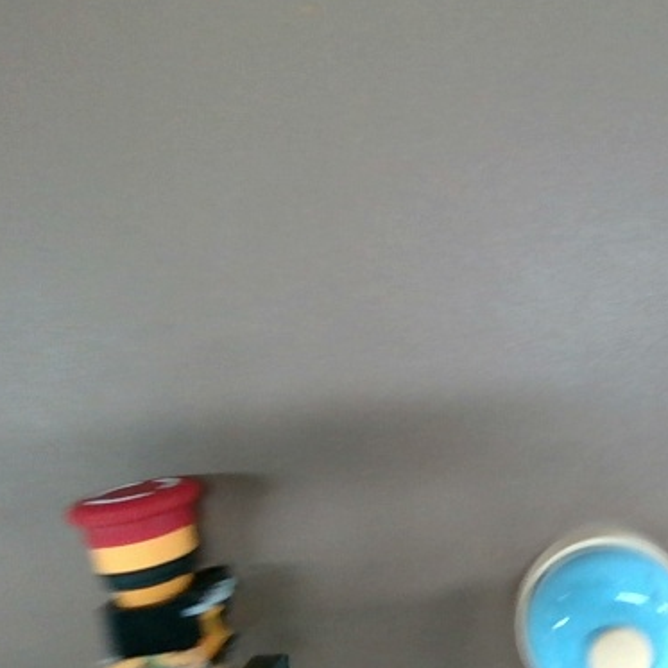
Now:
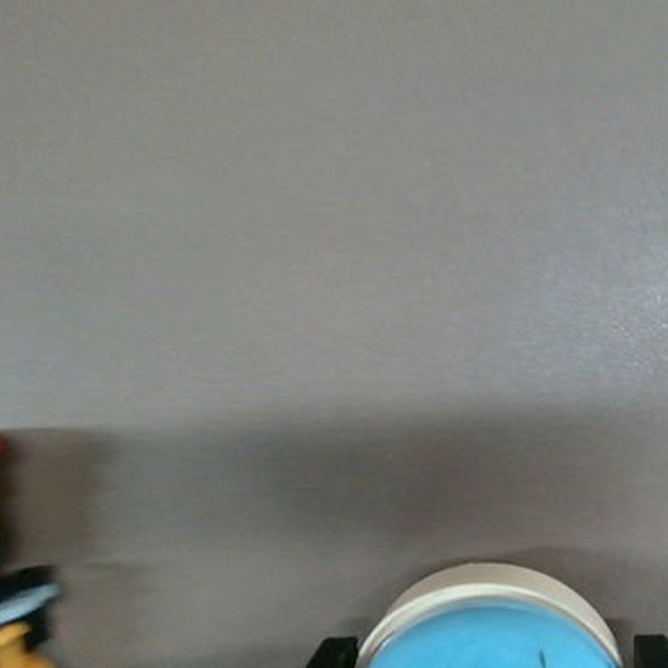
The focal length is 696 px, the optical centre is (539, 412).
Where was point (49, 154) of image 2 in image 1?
[226, 289]
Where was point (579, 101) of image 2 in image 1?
[583, 260]
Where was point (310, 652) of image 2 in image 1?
[403, 620]
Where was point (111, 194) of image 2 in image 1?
[269, 316]
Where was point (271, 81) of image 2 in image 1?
[378, 243]
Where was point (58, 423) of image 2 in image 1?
[231, 470]
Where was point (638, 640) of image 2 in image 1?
on the gripper
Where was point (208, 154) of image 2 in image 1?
[336, 291]
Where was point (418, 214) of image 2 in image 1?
[477, 332]
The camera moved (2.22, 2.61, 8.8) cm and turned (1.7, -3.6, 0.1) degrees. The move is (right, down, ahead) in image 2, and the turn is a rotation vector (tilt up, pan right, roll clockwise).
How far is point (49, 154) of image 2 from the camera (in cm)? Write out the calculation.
Match in image 1: (226, 289)
Lens distortion: too large to triangulate
Depth ≈ 16.5 cm
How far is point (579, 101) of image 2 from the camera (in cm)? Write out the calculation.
Match in image 1: (583, 260)
Lens distortion: small
With the camera's turn undone = (583, 260) rotated by (-1.7, 3.6, -0.1) degrees = (626, 281)
Disparity in y = 281 - 101 = 180 px
Pixels from centre = 281 - 412 = -131 px
Depth = (focal length × move down - pixels from centre × move ahead) / disparity = (696 × 2.61 - (-131) × 8.8) / 180 = (1816.56 - (-1152.8)) / 180 = 2969.36 / 180 = 16.5 cm
